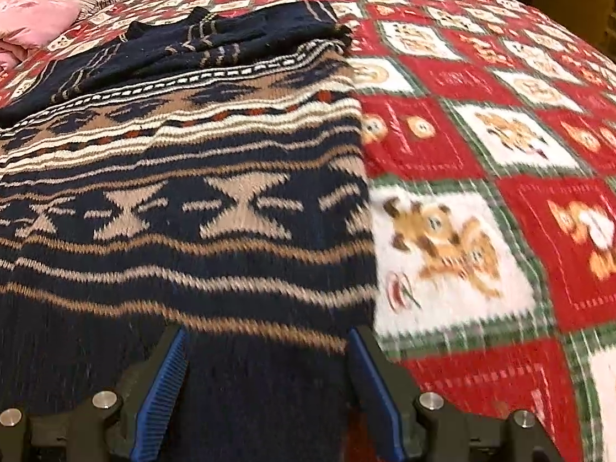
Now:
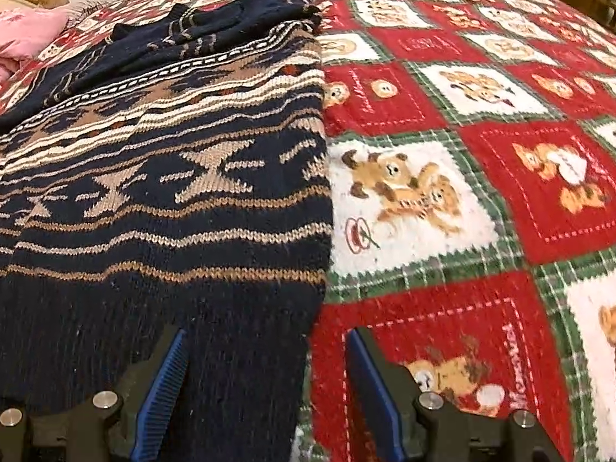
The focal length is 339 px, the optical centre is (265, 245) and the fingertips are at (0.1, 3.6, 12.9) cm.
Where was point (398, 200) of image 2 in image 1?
[440, 257]
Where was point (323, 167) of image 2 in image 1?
[367, 218]
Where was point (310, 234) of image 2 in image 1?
[356, 299]
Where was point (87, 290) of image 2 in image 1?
[98, 324]
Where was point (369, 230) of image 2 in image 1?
[410, 287]
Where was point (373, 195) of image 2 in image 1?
[414, 249]
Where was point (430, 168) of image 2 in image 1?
[472, 224]
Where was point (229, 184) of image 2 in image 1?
[264, 224]
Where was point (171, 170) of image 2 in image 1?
[194, 196]
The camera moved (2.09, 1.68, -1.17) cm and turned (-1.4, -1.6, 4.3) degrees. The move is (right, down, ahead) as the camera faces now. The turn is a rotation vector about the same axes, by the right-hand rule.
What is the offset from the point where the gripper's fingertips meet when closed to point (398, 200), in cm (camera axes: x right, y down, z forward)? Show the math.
Same point in image 1: (440, 257)
Lens distortion: too large to triangulate
Estimated depth ≈ 14.7 cm
Right of the camera ≈ 6.1 cm
Down from the camera ≈ -2.1 cm
Offset = (right, down, depth) - fingertips = (6.1, -2.1, 14.7) - (0.1, 3.6, 12.9) = (6.0, -5.7, 1.8) cm
Between the fingers? no
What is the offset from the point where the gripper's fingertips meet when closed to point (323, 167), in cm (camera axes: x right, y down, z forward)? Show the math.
Same point in image 1: (367, 218)
Lens distortion: small
Without the rotation = (367, 218) rotated by (1.4, 1.6, -4.3) degrees = (375, 201)
Shift in x = 375 - 323 = 52 px
Pixels from centre = 375 - 265 = 110 px
Depth = (focal length · move right - pixels from centre · move ahead) / shift = (339 · 2.09 - 110 · (-1.17)) / 52 = (708.51 - (-128.7)) / 52 = 837.21 / 52 = 16.1 cm
Right of the camera = (x - centre x) · depth / focal length = (323 - 265) · 16.1 / 339 = 2.8 cm
Down from the camera = (y - centre y) · depth / focal length = (167 - 245) · 16.1 / 339 = -3.7 cm
Offset = (right, down, depth) - fingertips = (2.8, -3.7, 16.1) - (0.1, 3.6, 12.9) = (2.7, -7.3, 3.2) cm
Between the fingers? no
